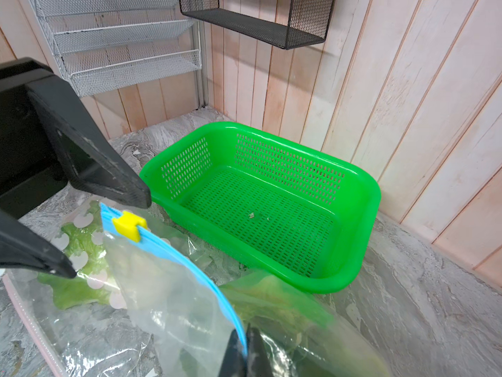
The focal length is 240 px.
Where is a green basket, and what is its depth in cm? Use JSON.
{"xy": [280, 204], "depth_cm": 51.0}
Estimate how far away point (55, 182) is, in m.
0.145
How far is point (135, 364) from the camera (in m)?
0.306
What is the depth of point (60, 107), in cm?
12.4
